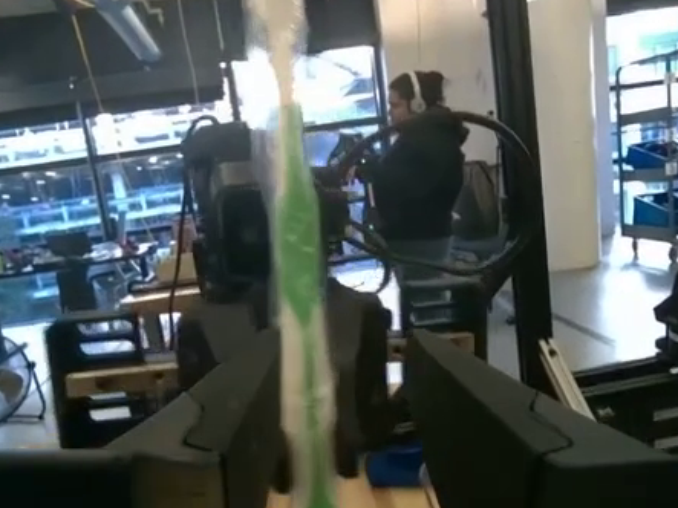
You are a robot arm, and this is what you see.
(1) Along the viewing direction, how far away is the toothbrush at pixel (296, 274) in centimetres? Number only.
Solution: 12
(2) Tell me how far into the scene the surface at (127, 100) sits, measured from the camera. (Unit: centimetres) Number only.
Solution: 387
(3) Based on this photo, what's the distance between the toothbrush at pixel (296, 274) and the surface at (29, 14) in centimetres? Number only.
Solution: 477
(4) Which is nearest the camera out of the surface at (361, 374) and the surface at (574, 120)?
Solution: surface at (361, 374)
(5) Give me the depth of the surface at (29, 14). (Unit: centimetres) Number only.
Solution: 376
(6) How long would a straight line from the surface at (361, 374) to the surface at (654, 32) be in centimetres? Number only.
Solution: 513
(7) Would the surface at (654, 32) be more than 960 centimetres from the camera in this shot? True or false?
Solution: false
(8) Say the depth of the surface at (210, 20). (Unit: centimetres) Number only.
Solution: 396
